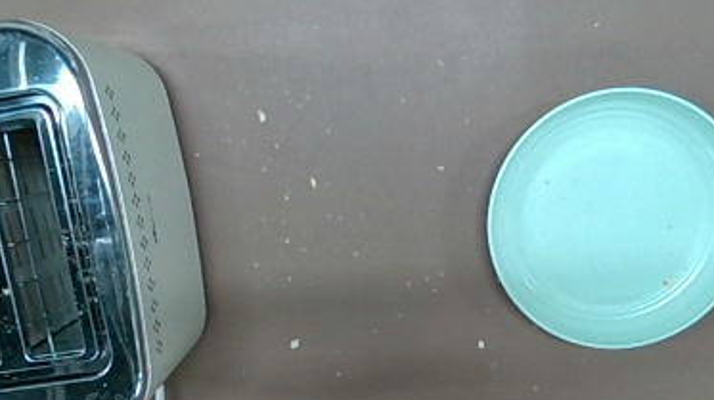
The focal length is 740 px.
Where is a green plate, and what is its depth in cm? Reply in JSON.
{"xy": [621, 209], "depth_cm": 57.2}
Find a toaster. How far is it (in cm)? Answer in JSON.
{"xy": [56, 127], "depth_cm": 41.0}
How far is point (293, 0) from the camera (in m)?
0.565
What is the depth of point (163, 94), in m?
0.560
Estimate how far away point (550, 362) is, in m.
0.601
